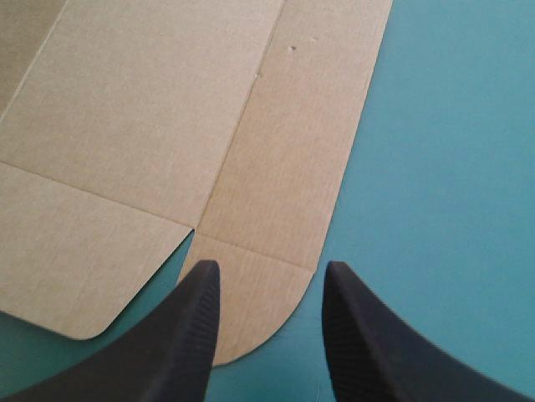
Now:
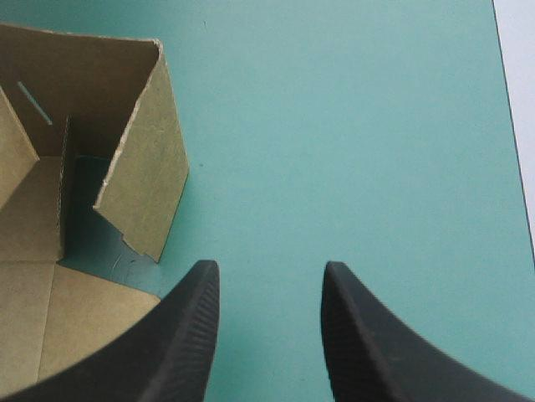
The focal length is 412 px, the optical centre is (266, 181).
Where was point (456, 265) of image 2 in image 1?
out of view
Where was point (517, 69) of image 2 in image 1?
out of view
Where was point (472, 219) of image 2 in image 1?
out of view
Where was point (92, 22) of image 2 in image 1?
out of view
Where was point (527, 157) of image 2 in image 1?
out of view
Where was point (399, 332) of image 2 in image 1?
on the gripper
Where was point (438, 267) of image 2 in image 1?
out of view
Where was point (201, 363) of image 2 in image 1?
on the gripper
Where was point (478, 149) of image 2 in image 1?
out of view
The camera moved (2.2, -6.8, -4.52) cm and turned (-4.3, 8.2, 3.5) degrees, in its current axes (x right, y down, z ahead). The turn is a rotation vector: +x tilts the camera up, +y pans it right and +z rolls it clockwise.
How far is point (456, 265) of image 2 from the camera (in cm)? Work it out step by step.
In image 1: out of view, so can't triangulate
Depth by eye ≈ 40.0 cm
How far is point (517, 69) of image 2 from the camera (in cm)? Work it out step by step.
In image 1: out of view, so can't triangulate
Depth by eye ≈ 48.8 cm
